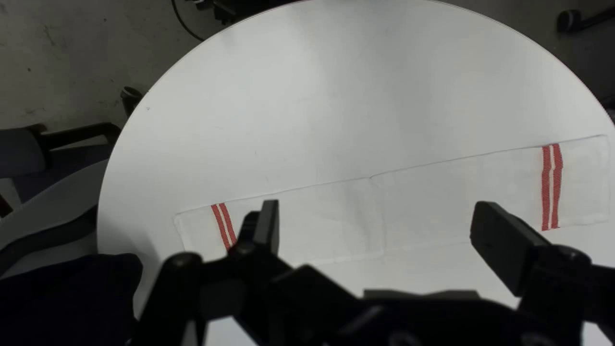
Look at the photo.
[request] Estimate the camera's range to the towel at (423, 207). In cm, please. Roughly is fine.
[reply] approximately 57 centimetres
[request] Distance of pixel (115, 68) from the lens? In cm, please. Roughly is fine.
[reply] approximately 131 centimetres
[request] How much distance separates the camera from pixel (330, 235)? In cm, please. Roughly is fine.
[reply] approximately 59 centimetres
